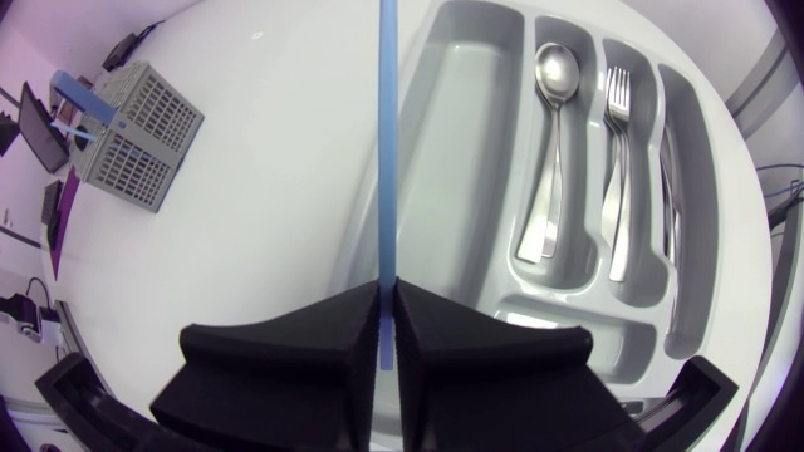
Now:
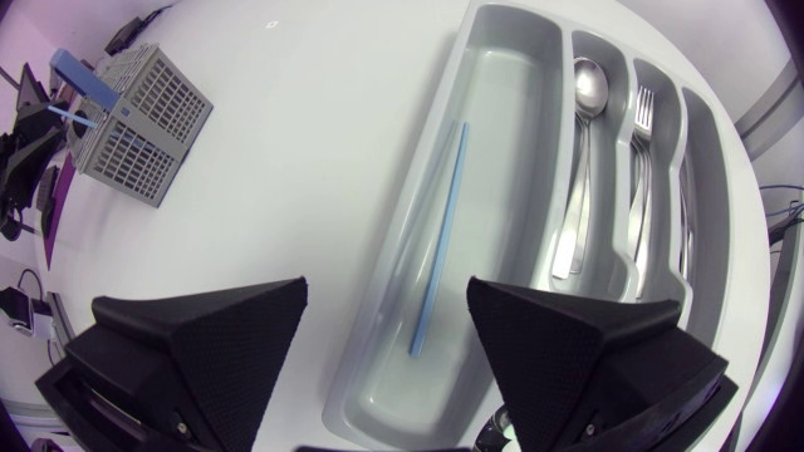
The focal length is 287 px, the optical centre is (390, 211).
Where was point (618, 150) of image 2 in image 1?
[590, 131]
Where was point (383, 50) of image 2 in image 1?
[358, 53]
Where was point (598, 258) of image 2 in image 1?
[572, 241]
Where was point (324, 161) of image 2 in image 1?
[303, 160]
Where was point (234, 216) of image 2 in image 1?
[224, 216]
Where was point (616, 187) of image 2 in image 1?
[587, 168]
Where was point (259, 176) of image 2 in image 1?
[245, 178]
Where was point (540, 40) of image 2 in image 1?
[508, 30]
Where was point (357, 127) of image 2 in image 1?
[332, 127]
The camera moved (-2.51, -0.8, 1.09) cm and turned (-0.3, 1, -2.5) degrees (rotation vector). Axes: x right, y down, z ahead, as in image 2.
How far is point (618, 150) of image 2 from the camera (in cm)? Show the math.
In image 1: (590, 131)
Lens distortion: too large to triangulate
Depth ≈ 16.8 cm
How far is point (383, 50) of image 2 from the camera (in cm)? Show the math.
In image 1: (358, 53)
Lens distortion: too large to triangulate
Depth ≈ 26.1 cm
